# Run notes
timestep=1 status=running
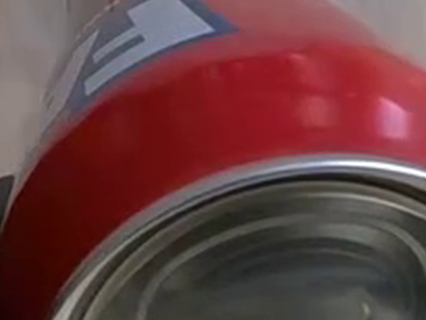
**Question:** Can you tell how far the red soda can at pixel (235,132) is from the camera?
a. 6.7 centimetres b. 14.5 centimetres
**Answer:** a

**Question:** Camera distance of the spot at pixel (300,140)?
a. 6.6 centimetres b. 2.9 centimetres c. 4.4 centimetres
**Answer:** a

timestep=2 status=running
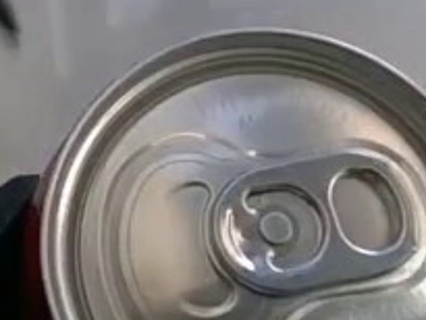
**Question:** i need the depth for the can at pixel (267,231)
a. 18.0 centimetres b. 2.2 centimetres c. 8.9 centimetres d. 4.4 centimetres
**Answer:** c

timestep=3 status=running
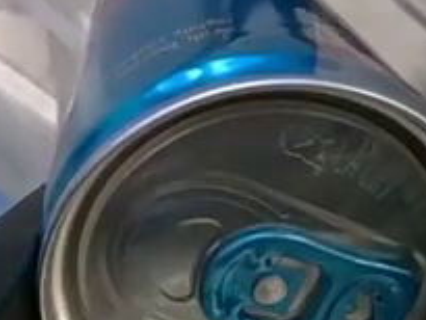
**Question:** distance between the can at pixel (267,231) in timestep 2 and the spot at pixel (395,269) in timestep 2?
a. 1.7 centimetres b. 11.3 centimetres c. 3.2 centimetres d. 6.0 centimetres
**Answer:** a

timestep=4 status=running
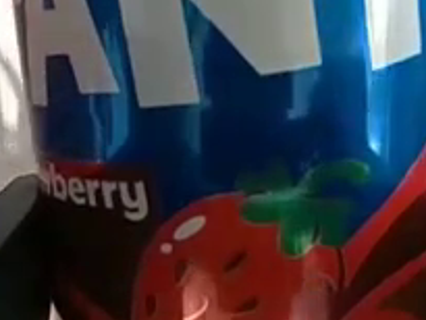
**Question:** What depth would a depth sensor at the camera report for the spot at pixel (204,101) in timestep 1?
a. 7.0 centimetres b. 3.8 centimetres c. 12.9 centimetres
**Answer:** a

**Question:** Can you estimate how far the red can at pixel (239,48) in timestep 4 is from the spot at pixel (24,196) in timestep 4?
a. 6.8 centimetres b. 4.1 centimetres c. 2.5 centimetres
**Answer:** b

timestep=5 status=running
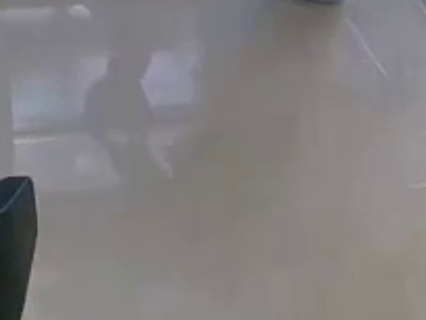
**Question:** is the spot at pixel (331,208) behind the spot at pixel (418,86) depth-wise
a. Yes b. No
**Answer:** b

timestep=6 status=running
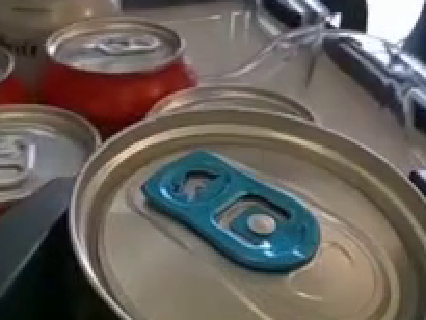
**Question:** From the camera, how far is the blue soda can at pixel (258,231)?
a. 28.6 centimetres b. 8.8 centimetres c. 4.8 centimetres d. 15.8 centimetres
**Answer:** b

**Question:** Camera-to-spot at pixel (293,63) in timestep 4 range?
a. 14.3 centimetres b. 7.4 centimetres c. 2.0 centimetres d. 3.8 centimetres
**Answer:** b

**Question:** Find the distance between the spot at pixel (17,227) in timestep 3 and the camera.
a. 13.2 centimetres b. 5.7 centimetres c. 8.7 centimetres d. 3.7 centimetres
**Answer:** c

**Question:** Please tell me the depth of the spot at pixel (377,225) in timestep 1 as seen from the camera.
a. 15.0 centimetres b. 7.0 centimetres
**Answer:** b

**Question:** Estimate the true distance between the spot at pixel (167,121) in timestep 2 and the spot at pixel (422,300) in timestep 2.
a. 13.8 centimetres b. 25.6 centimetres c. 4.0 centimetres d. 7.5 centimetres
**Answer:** c

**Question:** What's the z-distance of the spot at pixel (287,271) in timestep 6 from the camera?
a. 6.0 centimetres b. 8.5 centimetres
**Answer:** b

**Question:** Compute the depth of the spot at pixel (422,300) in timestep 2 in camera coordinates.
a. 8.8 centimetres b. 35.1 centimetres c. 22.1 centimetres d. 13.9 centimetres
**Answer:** a

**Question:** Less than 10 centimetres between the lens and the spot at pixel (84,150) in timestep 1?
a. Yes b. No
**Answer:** a

